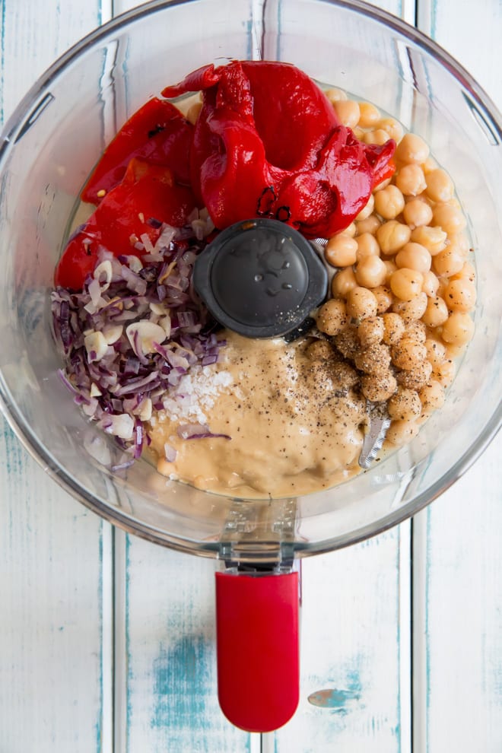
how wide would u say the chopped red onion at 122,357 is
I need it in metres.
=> The chopped red onion at 122,357: about 0.064 metres.
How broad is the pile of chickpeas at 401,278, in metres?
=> About 0.054 metres, judging by the image.
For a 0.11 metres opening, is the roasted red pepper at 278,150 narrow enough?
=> Yes.
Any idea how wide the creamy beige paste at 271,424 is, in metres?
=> Maybe 0.078 metres.
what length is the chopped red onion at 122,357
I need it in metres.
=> I make the chopped red onion at 122,357 about 0.092 metres.
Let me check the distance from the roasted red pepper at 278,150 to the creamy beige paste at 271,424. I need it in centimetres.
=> ~10.1 centimetres
